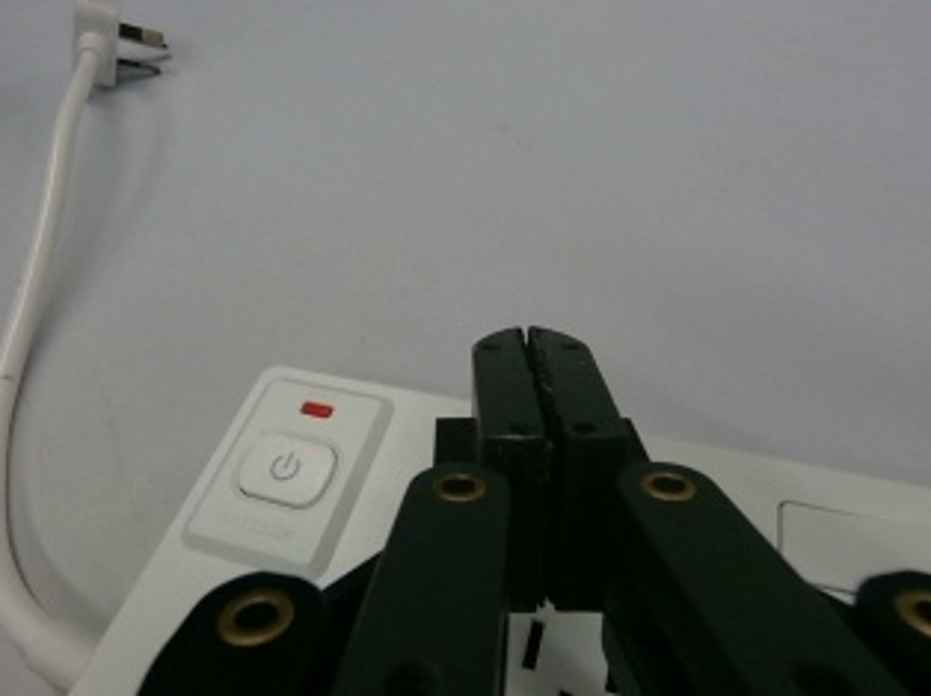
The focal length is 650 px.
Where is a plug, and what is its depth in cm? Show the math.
Position in the image: (99, 25)
Edge pixels: (75, 35), (161, 35)
Span in the image = 161 - 75 = 86 px
Real span ≈ 3.6 cm
Depth = focal length · real span / span in the image = 650 · 3.6 / 86 = 27.2 cm
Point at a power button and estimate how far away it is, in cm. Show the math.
Position in the image: (286, 463)
Edge pixels: (277, 503), (292, 439)
Span in the image = √((292 - 277)² + (503 - 439)²) = 66 px
Real span ≈ 1.2 cm
Depth = focal length · real span / span in the image = 650 · 1.2 / 66 = 11.8 cm
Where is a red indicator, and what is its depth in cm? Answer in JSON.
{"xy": [321, 410], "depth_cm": 12.8}
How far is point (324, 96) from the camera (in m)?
0.260
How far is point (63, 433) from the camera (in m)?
0.165
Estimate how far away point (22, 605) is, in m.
0.129
